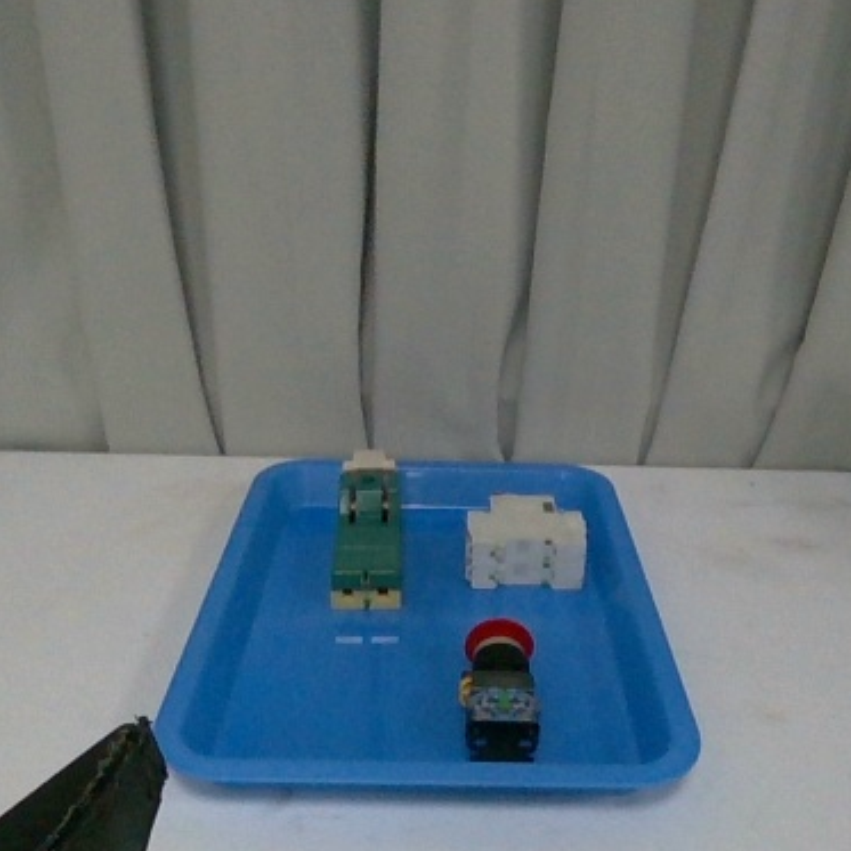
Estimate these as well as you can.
**With pixel x increasing to the right, is the blue tray at (293, 692)'s x-coordinate minus the image centre's x positive or negative?**
negative

**An arrow in the image starts at the green terminal block at (370, 509) and ends at the white component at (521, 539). Ignoring vertical movement, which way does it point, left or right?**
right

**When swapping the green terminal block at (370, 509) and the white component, which object travels toward the right of the frame: the green terminal block at (370, 509) or the white component?**
the green terminal block

